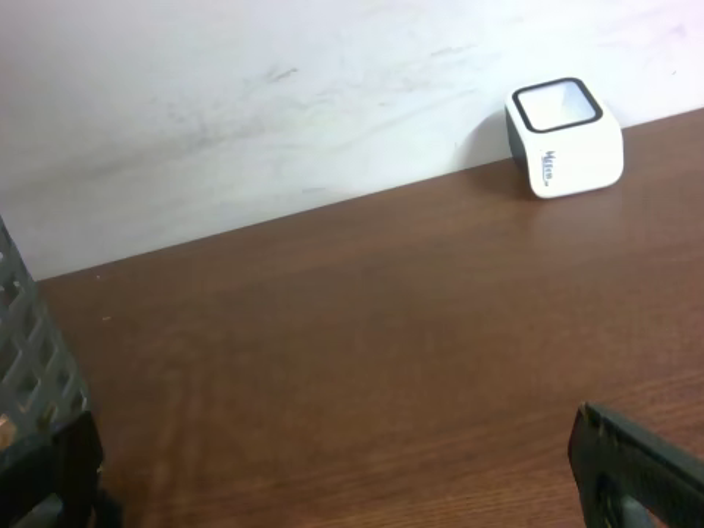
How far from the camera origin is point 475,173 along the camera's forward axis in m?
0.599

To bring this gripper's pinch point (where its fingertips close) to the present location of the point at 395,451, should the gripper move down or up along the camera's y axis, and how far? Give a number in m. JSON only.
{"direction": "down", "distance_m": 0.079}

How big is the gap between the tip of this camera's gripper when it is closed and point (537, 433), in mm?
219

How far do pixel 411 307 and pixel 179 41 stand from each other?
1.286ft

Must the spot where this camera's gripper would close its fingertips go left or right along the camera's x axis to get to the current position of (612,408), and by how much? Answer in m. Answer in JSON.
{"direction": "right", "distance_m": 0.154}

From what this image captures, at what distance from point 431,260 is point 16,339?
333 millimetres

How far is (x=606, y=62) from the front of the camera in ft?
1.844

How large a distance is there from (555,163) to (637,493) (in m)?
0.453

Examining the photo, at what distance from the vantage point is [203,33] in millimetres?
521

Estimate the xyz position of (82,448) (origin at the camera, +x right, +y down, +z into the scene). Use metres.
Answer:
(-0.052, 0.035, 0.089)

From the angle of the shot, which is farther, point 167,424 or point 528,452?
point 167,424

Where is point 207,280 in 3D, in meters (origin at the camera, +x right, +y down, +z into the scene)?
(-0.163, 0.019, 0.534)

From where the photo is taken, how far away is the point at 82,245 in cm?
64.1

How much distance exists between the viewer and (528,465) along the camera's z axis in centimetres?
25.9

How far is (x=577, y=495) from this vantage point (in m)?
0.240

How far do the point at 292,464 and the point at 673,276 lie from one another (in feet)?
1.003

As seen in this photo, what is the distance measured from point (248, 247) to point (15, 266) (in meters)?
0.311

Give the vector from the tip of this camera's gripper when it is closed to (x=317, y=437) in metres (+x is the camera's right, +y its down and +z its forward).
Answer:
(-0.019, 0.079, 0.214)

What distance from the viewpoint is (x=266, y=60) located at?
53.8 cm

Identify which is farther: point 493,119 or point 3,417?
point 493,119

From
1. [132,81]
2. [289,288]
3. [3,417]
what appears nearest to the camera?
[3,417]

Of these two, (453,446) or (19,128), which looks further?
(19,128)

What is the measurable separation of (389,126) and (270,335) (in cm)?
30.8

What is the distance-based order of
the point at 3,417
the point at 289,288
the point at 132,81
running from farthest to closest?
the point at 132,81 → the point at 289,288 → the point at 3,417

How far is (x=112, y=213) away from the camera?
61.8cm

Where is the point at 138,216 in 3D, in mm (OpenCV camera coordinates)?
(-283, -63, 623)

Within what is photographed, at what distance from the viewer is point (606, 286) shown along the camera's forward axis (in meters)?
0.365
